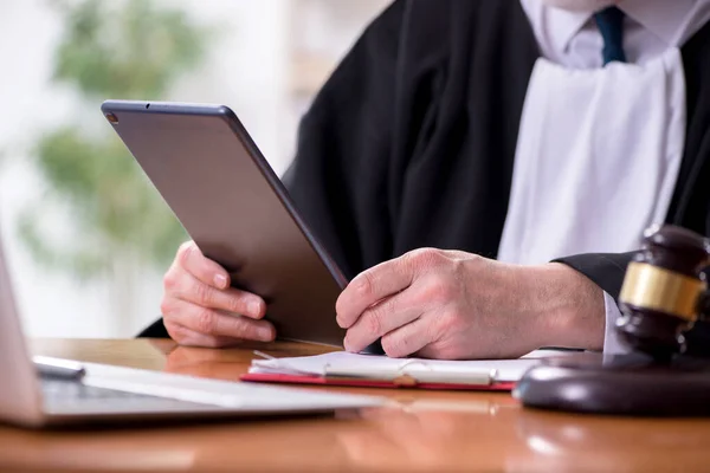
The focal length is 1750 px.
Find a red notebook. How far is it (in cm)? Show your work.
Location: (369, 382)
Edges: (239, 377), (514, 387)
Size in pixels = √((514 - 239)² + (387 - 377)²) = 275 px
True size ≈ 20.8 cm
Distance from the camera = focal length × true size / size in pixels = 1750 × 20.8 / 275 = 132.4 cm
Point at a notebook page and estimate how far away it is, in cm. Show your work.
Location: (397, 364)
Edges: (252, 364), (567, 352)
Size in pixels = √((567 - 252)² + (364 - 352)²) = 315 px
True size ≈ 24.5 cm
Distance from the camera = focal length × true size / size in pixels = 1750 × 24.5 / 315 = 136.1 cm
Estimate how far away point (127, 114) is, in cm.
152.1
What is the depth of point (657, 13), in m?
1.971
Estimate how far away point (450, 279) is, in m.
1.456
